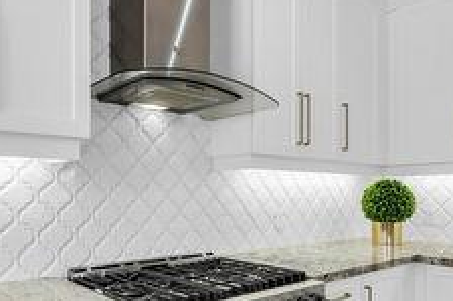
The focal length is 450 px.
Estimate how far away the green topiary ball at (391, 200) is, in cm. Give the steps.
Opposite edges: (360, 200), (416, 200)
True span ≈ 33.5 cm
Apparent span = 416 - 360 = 56 px
Distance from the camera = focal length × true span / apparent span = 450 × 33.5 / 56 = 269.2 cm
